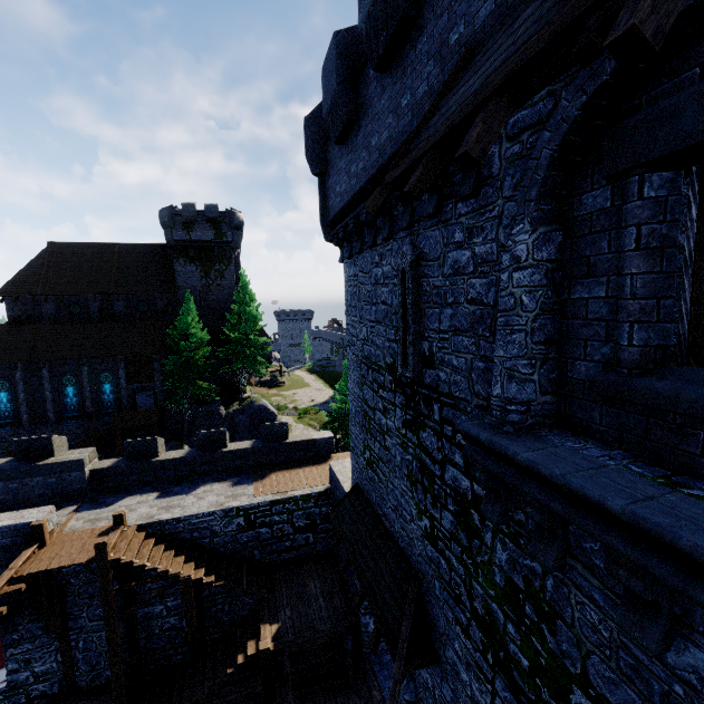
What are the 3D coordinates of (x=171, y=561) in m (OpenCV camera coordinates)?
(-6.20, 7.21, 12.29)

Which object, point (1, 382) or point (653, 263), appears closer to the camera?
point (653, 263)

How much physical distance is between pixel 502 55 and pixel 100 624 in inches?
756

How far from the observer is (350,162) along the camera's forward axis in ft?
29.5

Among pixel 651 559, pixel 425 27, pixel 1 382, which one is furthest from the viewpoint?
pixel 1 382

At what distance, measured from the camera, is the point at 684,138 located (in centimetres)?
292

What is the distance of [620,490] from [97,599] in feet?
56.3

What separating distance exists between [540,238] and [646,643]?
3.88m

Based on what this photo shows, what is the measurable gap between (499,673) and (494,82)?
736 centimetres

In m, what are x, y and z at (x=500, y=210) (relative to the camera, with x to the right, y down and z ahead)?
(1.91, -1.82, 4.58)

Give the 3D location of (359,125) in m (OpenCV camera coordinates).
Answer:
(0.19, -5.20, 8.19)

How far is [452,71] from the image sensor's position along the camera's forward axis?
14.4 feet

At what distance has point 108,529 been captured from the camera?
1262cm

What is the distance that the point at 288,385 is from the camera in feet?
257

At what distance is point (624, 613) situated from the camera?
10.3 feet

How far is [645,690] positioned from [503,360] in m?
3.28

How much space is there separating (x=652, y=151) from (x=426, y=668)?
974cm

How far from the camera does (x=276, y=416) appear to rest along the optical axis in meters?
38.4

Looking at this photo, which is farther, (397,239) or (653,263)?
(397,239)

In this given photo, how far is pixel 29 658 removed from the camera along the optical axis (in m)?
12.6

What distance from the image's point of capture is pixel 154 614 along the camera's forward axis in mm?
13641

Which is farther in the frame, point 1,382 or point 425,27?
point 1,382

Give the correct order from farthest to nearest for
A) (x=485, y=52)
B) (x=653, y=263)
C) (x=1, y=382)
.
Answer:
1. (x=1, y=382)
2. (x=485, y=52)
3. (x=653, y=263)
